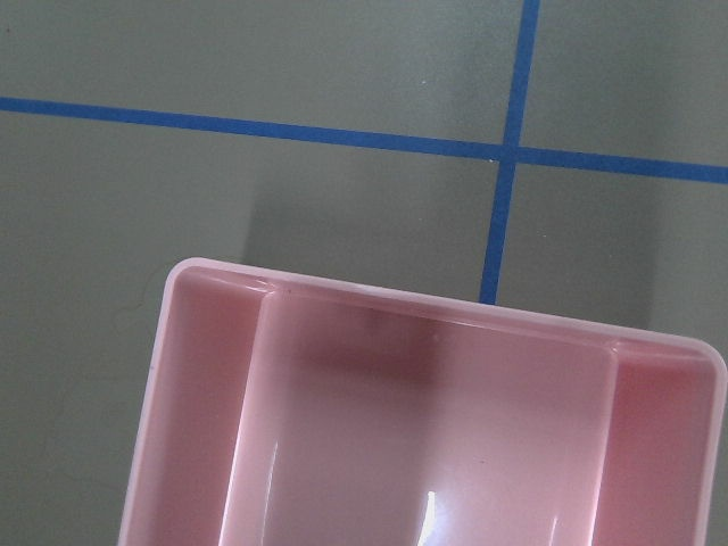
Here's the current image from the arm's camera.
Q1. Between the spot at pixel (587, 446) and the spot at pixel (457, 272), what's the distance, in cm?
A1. approx 12.6 cm

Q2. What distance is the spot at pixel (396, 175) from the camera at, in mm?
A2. Looks like 340 mm.

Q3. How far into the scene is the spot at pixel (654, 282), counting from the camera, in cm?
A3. It's 31.0 cm away.

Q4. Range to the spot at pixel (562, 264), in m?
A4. Close to 0.319 m.

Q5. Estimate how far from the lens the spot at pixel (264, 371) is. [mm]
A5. The spot at pixel (264, 371) sits about 343 mm away.

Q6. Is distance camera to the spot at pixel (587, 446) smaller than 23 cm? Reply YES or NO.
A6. NO

